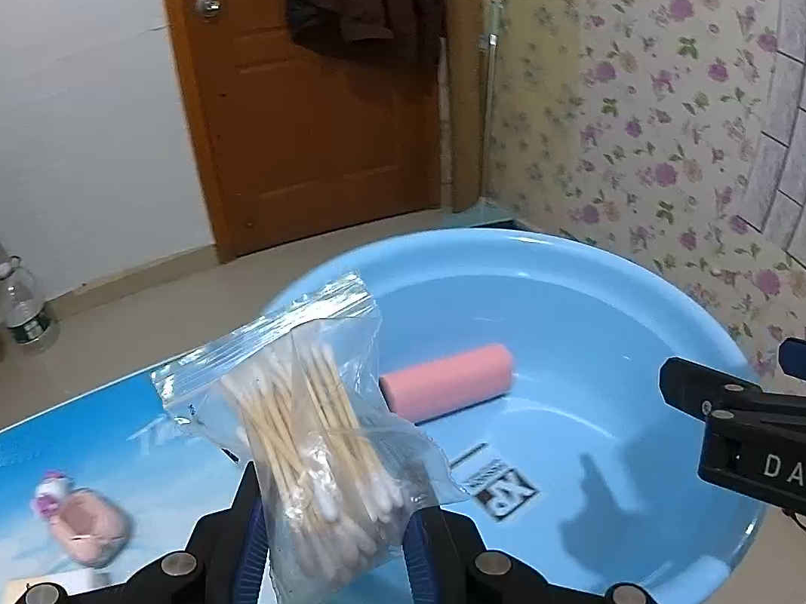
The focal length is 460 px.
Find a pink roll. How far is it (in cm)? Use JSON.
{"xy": [435, 387], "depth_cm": 27.1}
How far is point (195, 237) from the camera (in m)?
1.524
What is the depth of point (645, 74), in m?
0.774
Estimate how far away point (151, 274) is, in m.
1.513
